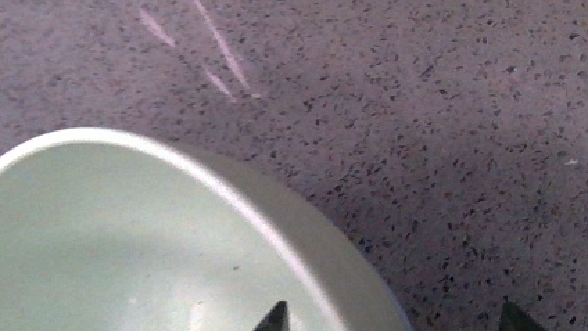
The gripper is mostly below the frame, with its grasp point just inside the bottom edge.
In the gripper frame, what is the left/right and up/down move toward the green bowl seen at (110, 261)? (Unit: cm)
7.6 left and 3.0 down

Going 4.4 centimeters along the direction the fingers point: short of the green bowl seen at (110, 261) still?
yes

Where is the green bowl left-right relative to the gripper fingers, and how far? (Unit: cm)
7.6 left

